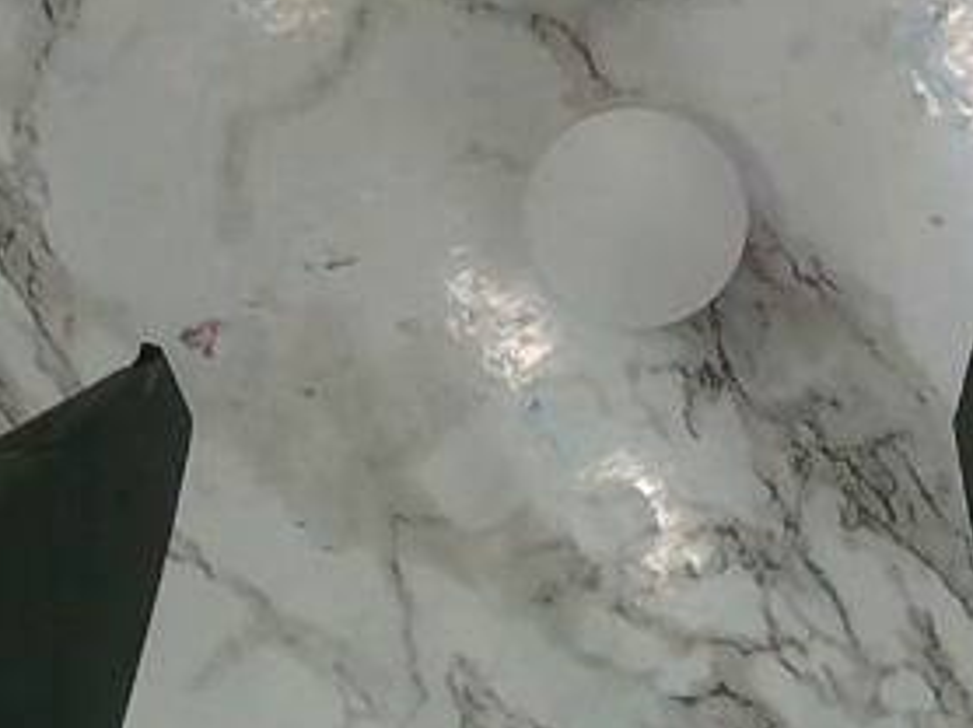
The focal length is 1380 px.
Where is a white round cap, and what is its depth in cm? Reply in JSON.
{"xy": [638, 211], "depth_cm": 23.6}
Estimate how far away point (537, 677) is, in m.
0.266
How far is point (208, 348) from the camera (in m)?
0.260
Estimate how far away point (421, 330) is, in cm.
25.5
